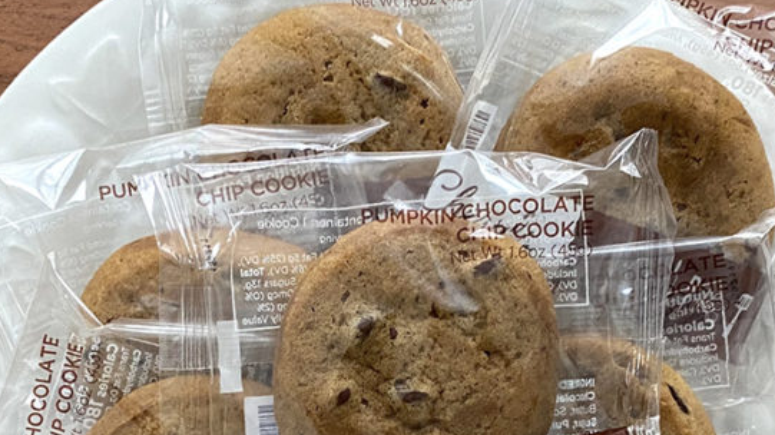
the golden brown cookie at pixel column 669, row 108 measured length	7.0 centimeters
real distance the golden brown cookie at pixel column 669, row 108 to the chocolate chip cookie at pixel column 416, row 348	10.2 centimeters
